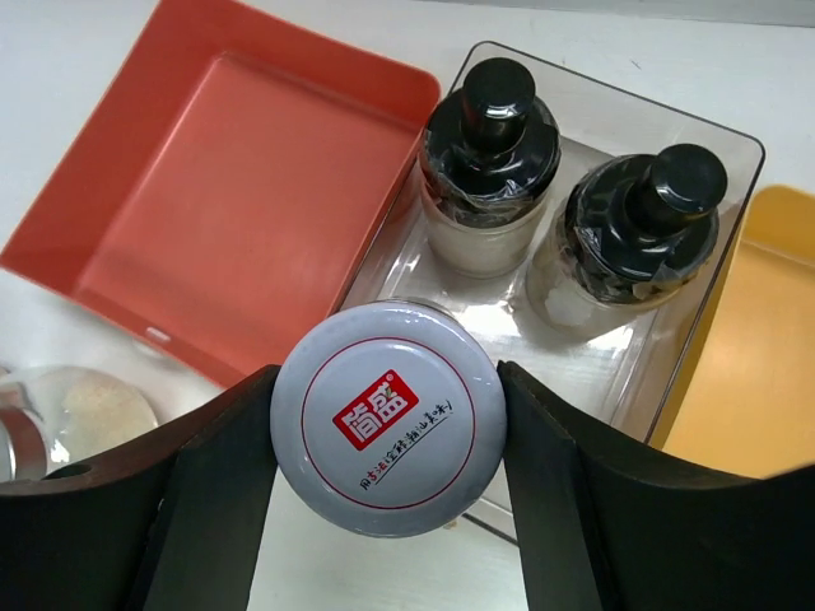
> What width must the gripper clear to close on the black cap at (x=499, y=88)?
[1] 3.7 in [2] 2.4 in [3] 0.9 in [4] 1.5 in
3
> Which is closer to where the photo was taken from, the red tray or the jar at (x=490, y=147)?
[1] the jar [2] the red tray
1
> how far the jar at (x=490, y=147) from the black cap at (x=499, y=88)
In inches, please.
0.9 in
